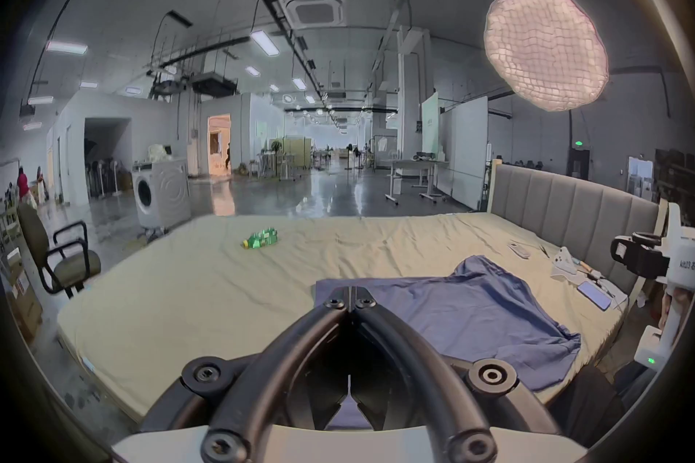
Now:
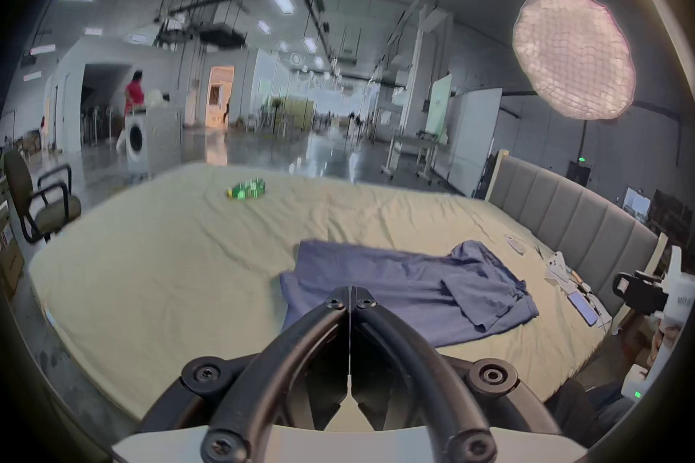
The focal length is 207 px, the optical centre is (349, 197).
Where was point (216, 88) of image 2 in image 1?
[215, 135]
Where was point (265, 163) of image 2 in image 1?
[272, 206]
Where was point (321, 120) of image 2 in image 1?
[321, 156]
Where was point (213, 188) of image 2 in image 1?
[229, 240]
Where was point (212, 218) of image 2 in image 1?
[233, 269]
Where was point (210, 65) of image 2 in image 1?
[207, 114]
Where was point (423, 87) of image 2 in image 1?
[413, 109]
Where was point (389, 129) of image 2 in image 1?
[387, 155]
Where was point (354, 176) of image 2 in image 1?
[361, 208]
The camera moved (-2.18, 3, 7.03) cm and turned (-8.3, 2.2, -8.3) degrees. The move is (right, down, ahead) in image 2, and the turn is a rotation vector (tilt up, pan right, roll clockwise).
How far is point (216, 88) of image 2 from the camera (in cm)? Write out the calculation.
Match in image 1: (215, 135)
Lens distortion: too large to triangulate
Depth by eye ≈ 579.5 cm
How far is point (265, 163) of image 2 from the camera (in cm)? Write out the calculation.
Match in image 1: (272, 206)
Lens distortion: small
Without the rotation = (272, 206) rotated by (8.3, -2.2, 8.3) degrees = (264, 164)
Shift in x = 264 − 265 = -1 px, too small to triangulate
Depth by eye ≈ 309.9 cm
